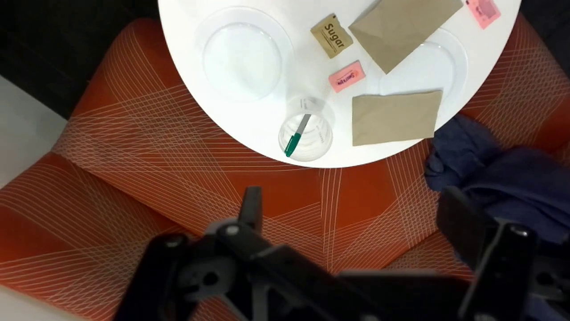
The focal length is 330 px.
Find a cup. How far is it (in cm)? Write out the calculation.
Position in the image: (315, 141)
Opposite edges: (298, 160), (316, 99)
Size in the image = √((316 - 298)² + (160 - 99)²) = 64 px
Real size ≈ 12.7 cm
Depth = focal length · real size / size in the image = 330 · 12.7 / 64 = 65.5 cm
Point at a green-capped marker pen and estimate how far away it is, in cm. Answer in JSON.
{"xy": [294, 141], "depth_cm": 58.4}
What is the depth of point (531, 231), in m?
0.116
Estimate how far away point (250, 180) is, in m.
1.046
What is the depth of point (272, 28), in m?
0.568
